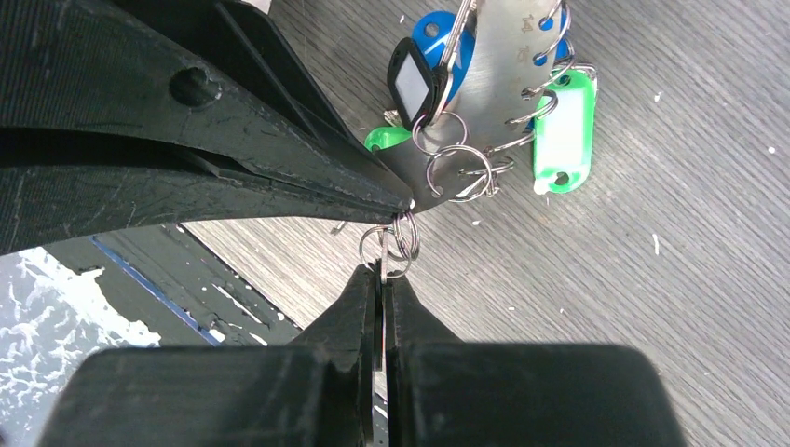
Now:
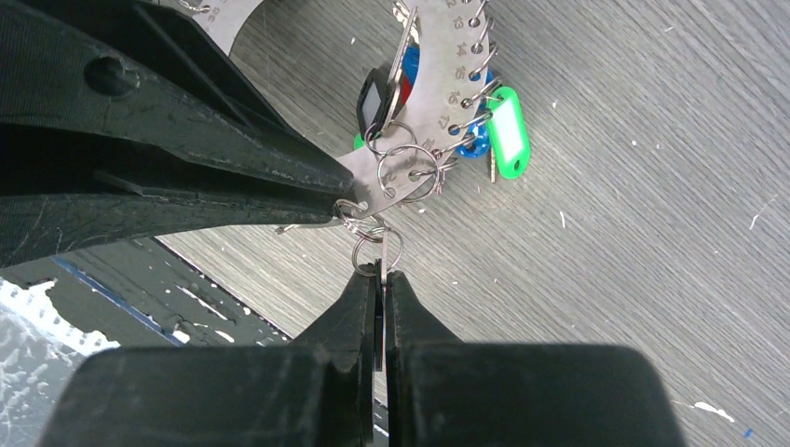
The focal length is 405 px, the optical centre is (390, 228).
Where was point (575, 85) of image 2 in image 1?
[689, 72]
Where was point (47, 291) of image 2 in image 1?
[96, 279]
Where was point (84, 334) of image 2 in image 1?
[129, 323]
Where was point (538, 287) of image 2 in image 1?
[616, 323]
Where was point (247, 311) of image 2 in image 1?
[281, 316]
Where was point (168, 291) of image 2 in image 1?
[204, 289]
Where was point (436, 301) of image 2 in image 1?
[488, 327]
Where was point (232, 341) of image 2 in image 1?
[266, 345]
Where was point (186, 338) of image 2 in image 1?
[222, 337]
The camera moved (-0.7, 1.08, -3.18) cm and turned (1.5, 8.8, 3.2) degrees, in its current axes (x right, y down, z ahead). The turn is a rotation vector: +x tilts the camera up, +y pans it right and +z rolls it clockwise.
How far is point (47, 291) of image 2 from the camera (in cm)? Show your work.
Same point in image 1: (96, 279)
Lens distortion: small
With the camera's turn undone = (96, 279) rotated by (-1.5, -8.8, -3.2) degrees = (-9, 318)
Parallax in x = -9 − 47 = -56 px
Pixels from centre = -9 − 390 = -399 px
Depth = (focal length × move right − pixels from centre × move ahead) ÷ parallax = (405 × (-0.7) − (-399) × (-3.18)) ÷ (-56) = (-283.5 − 1268.82) ÷ (-56) = -1552.32 ÷ (-56) = 27.7 cm
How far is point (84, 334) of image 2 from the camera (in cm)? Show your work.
Same point in image 1: (129, 323)
Lens distortion: small
With the camera's turn undone = (129, 323) rotated by (-1.5, -8.8, -3.2) degrees = (35, 365)
Parallax in x = 35 − 84 = -49 px
Pixels from centre = 35 − 390 = -355 px
Depth = (focal length × move right − pixels from centre × move ahead) ÷ parallax = (405 × (-0.7) − (-355) × (-3.18)) ÷ (-49) = (-283.5 − 1128.9) ÷ (-49) = -1412.4 ÷ (-49) = 28.8 cm
